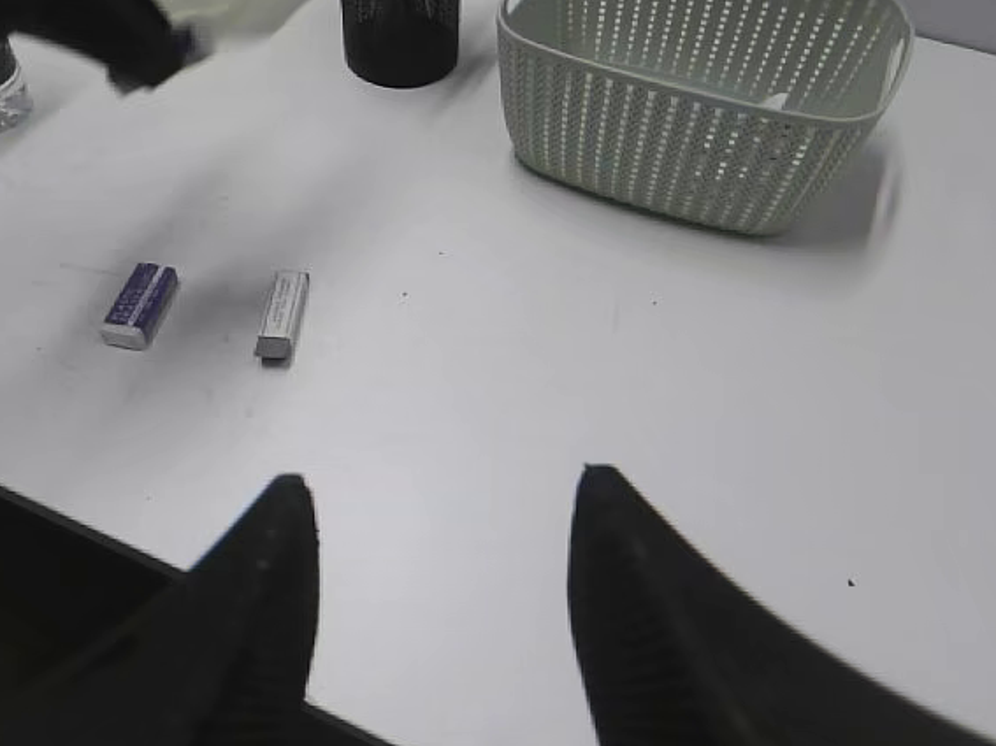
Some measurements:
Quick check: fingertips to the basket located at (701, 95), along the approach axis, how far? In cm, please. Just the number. 31.9
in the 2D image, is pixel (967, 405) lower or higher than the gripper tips higher
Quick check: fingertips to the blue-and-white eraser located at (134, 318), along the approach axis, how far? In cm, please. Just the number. 29.0
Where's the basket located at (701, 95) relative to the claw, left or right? right
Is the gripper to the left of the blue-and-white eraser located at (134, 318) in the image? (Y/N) N
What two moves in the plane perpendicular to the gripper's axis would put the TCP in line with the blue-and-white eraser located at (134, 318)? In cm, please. left by 14.6, then down by 8.2
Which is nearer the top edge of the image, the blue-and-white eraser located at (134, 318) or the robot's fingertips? the blue-and-white eraser located at (134, 318)
